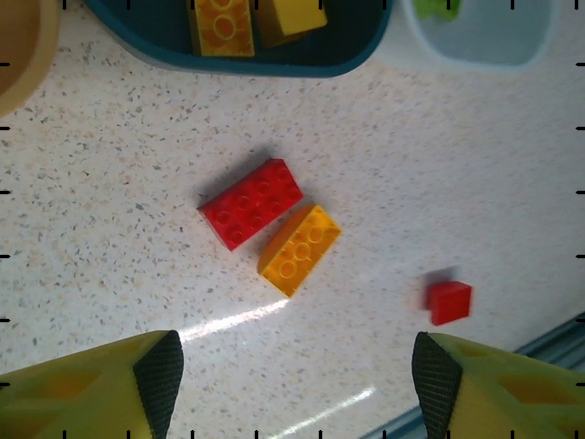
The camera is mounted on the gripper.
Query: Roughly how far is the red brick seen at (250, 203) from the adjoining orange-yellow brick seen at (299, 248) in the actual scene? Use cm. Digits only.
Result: 5.1
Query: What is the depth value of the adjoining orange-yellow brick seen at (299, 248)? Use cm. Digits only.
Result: 25.5
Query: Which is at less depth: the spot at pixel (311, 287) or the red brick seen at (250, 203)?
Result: red brick seen at (250, 203)
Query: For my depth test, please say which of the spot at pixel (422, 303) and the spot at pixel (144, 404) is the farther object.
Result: spot at pixel (422, 303)
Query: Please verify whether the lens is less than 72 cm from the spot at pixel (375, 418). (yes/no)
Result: yes
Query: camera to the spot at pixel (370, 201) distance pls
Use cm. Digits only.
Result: 30.1
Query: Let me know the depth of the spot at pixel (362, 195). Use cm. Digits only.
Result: 29.6
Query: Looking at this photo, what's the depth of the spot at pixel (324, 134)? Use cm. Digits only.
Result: 27.0
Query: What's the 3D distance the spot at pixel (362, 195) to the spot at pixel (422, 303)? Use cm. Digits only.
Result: 13.6
